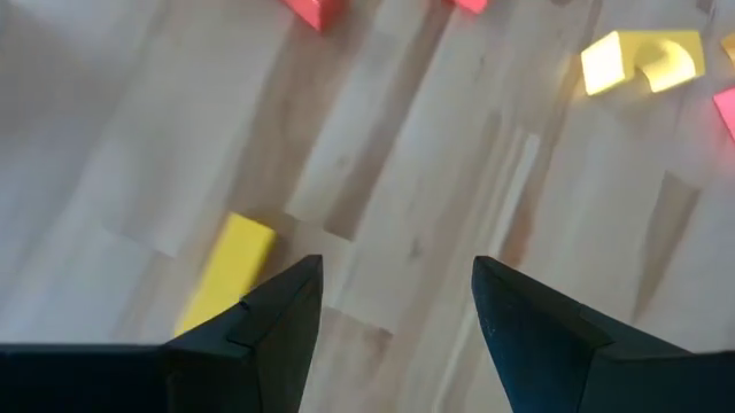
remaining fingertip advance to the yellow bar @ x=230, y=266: 8 cm
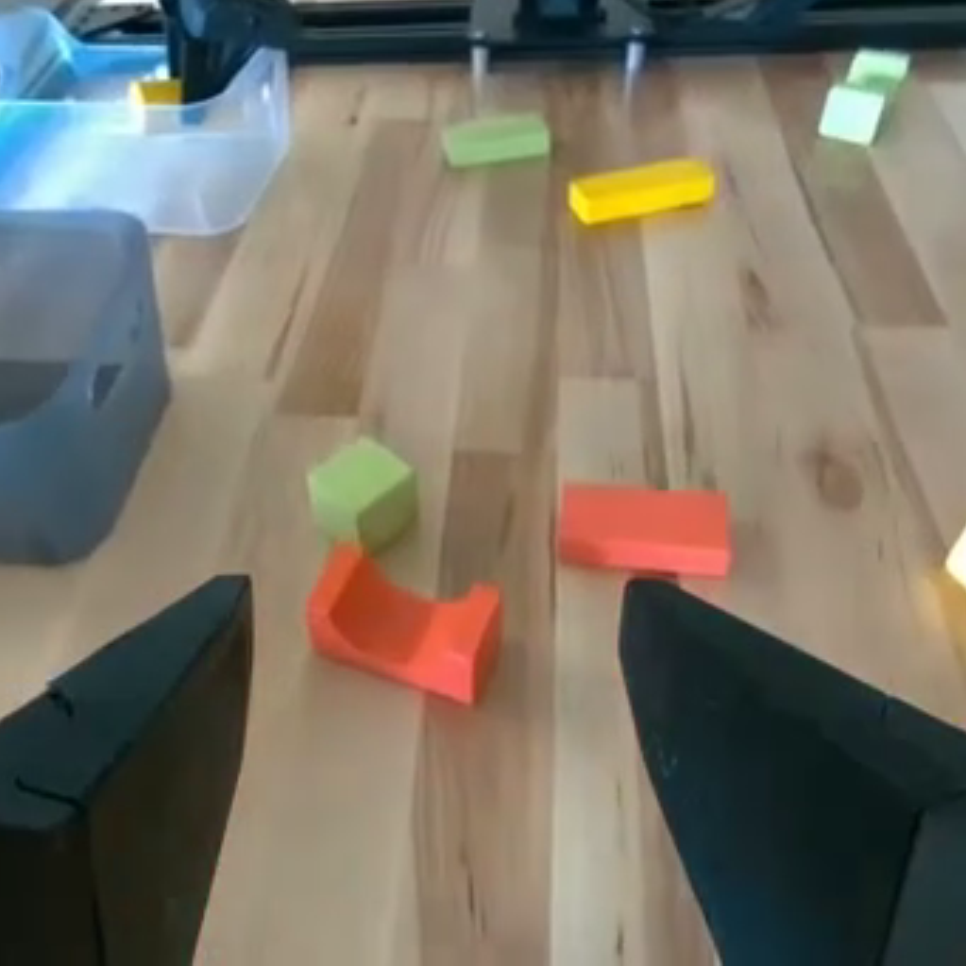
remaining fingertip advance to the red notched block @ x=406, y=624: 18 cm
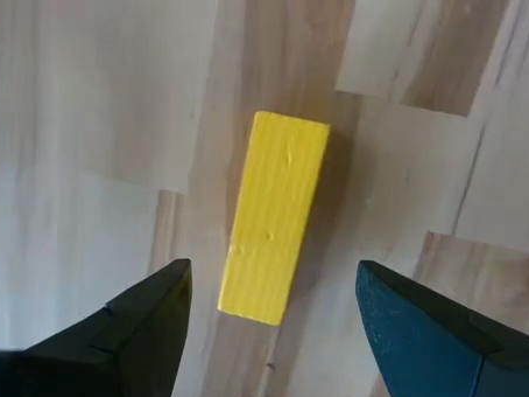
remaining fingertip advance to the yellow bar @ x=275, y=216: 2 cm
